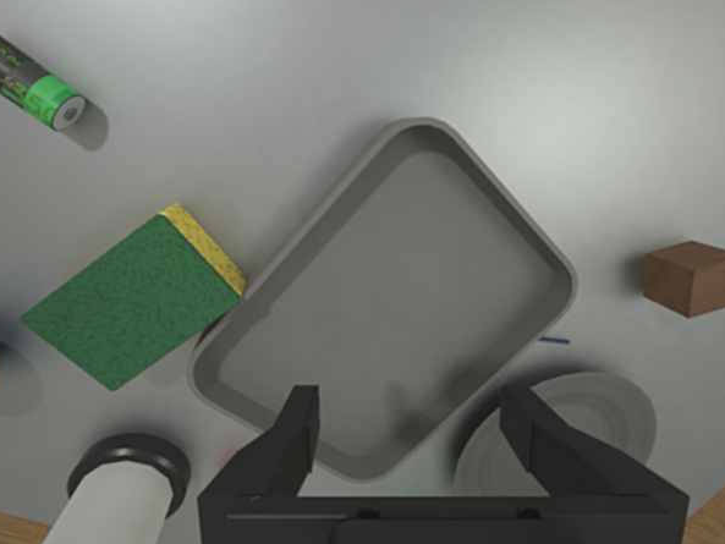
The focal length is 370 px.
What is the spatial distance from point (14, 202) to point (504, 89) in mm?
330

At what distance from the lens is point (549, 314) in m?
0.304

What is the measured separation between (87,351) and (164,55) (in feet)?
0.620

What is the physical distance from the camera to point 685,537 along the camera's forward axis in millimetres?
1870

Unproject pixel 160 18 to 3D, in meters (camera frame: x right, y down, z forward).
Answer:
(-0.116, -0.146, 0.215)

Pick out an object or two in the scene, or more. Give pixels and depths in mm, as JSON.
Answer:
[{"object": "battery", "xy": [22, 80], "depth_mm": 194}, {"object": "plate", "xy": [582, 408], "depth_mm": 374}, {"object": "sponge", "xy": [139, 298], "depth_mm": 230}, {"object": "block", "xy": [693, 278], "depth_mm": 287}, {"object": "tray", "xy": [388, 302], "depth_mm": 299}]

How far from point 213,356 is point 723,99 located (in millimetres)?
440

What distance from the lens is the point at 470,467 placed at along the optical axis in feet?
1.201

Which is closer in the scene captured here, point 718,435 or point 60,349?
point 60,349

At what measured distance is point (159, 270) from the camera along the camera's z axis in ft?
0.740

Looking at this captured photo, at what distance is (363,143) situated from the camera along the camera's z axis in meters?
0.256

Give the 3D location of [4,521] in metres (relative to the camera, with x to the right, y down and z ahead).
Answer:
(-1.166, 0.813, 1.205)

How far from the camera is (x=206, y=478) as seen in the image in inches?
13.25

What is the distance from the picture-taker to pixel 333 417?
33.1 cm

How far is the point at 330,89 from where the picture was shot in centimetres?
24.1

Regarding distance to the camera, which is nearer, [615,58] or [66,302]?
[66,302]

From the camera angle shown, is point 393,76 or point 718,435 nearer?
point 393,76

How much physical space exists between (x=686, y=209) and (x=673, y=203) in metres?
0.016
